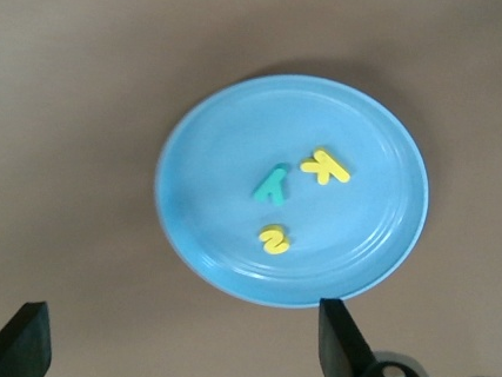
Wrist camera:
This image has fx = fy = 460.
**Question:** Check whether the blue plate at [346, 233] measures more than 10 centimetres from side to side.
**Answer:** yes

